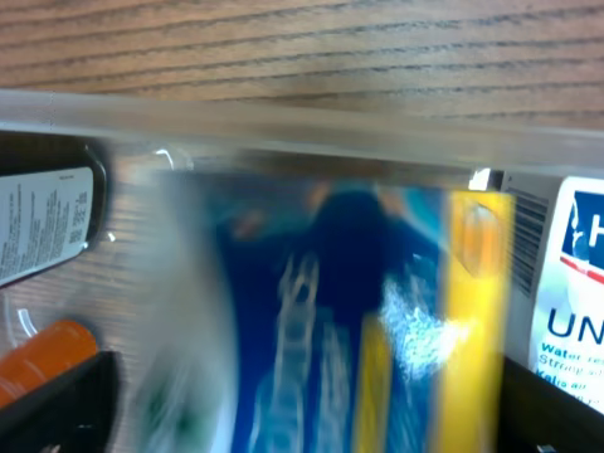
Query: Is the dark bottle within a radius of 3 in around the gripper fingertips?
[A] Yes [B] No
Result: B
